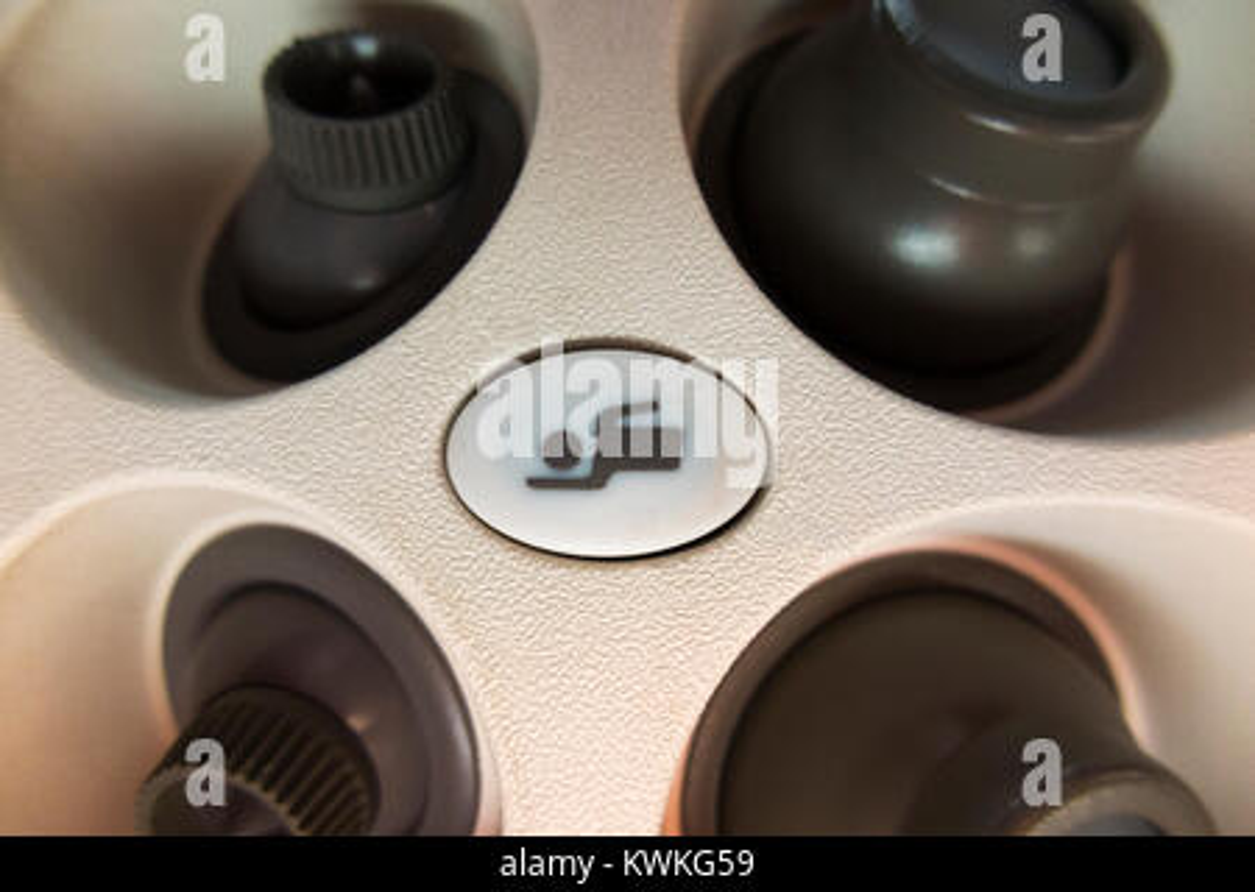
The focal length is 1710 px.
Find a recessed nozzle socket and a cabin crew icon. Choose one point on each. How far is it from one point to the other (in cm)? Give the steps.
Recessed nozzle socket: at (305, 701), depth ≈ 17.2 cm
Cabin crew icon: at (612, 450), depth ≈ 17.5 cm
Difference across the image ≈ 4.0 cm
Depth difference = 17.5 - 17.2 = 0.3 cm
Total distance = √(difference across the image² + depth difference²) = √(4.0² + 0.3²) = 4.0 cm
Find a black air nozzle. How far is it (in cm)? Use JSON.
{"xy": [263, 773], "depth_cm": 16.3}
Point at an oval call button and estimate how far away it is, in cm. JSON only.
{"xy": [609, 452], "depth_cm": 17.5}
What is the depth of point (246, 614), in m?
0.181
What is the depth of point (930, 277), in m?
0.183
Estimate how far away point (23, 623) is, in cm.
18.4
